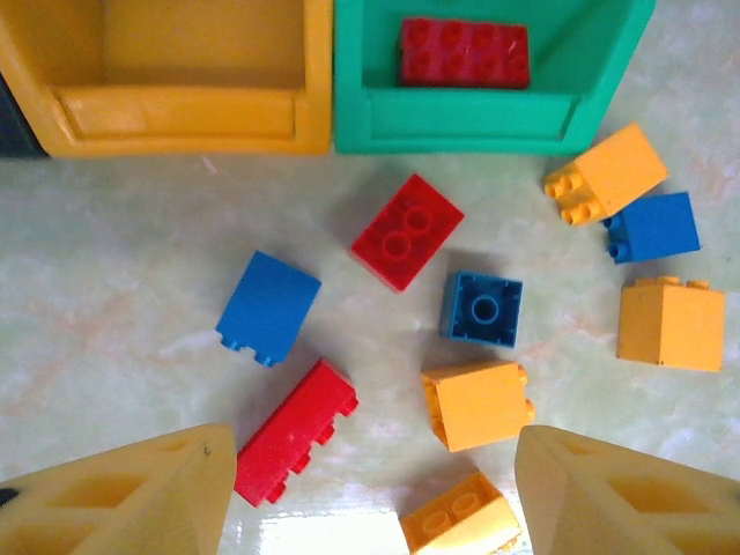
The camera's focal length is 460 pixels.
1. Which side of the blue brick seen at (479, 303) is the inner side, facing the blue lego seen at (273, 297), in the image, left or right?
A. right
B. left
B.
2. Do you agree or disagree: the gripper isn't to the left of the yellow-orange brick seen at (468, 520) in the wrist camera image.
A. agree
B. disagree
B.
3. Would the orange lego seen at (609, 176) be on the right or left hand side of a person facing the camera head-on?
A. right
B. left
B.
4. Name the side of the orange lego seen at (609, 176) where the yellow-orange brick seen at (468, 520) is, right or left.
A. left
B. right
A.
5. In pixel coordinates, is x of the blue lego seen at (273, 297) minus x of the blue brick seen at (479, 303) positive or negative?
A. positive
B. negative
B.
